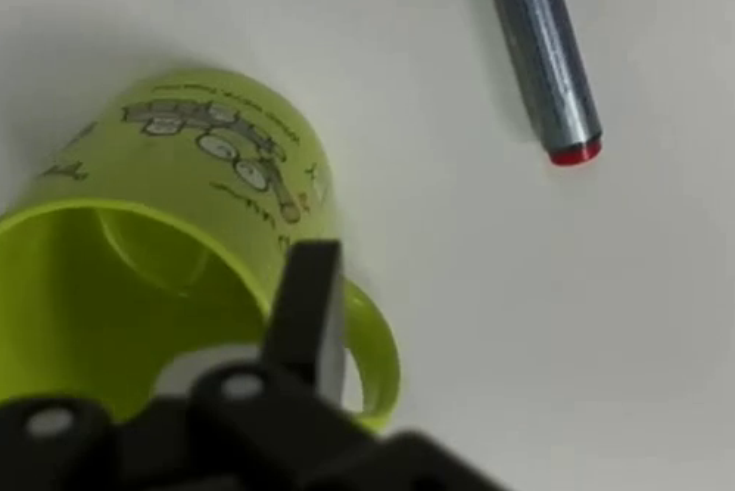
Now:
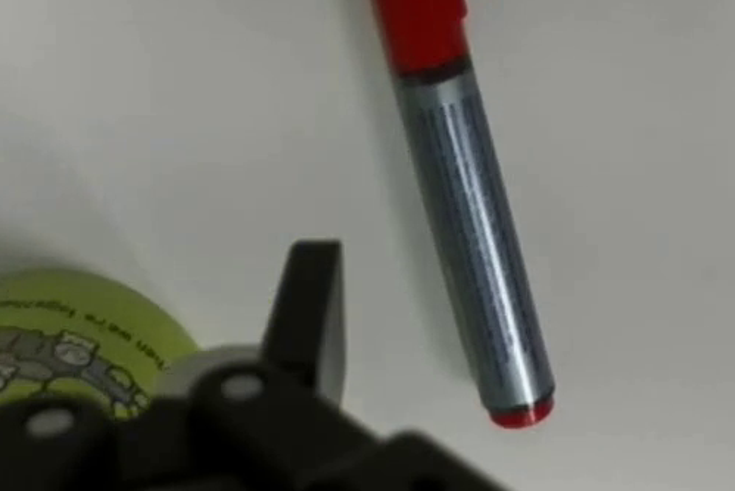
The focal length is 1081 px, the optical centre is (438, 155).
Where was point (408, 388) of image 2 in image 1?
[480, 148]
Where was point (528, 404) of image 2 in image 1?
[581, 143]
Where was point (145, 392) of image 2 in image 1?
[277, 146]
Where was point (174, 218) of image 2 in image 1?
[285, 15]
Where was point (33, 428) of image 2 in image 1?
on the gripper
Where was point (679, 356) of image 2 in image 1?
[700, 104]
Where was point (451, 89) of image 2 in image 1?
out of view
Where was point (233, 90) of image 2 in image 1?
out of view
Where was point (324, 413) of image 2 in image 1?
on the gripper
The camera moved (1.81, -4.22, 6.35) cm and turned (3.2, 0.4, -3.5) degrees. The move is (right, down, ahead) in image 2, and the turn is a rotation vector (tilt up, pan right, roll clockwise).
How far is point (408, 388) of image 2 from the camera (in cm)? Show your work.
Same point in image 1: (480, 148)
Lens distortion: small
With the camera's turn undone = (480, 148) rotated by (-3.2, -0.4, 3.5) degrees = (471, 211)
Disparity in y = 211 - 388 = -177 px
Pixels from centre = 211 - 155 = 56 px
Depth = (focal length × move down - pixels from centre × move ahead) / disparity = (1081 × (-4.22) - 56 × 6.35) / (-177) = (-4561.82 - 355.6) / (-177) = -4917.42 / (-177) = 27.8 cm
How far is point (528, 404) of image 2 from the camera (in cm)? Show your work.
Same point in image 1: (581, 143)
Lens distortion: small
With the camera's turn undone = (581, 143) rotated by (-3.2, -0.4, 3.5) degrees = (572, 212)
Disparity in y = 212 - 404 = -192 px
Pixels from centre = 212 - 155 = 57 px
Depth = (focal length × move down - pixels from centre × move ahead) / disparity = (1081 × (-4.22) - 57 × 6.35) / (-192) = (-4561.82 - 361.95) / (-192) = -4923.77 / (-192) = 25.6 cm
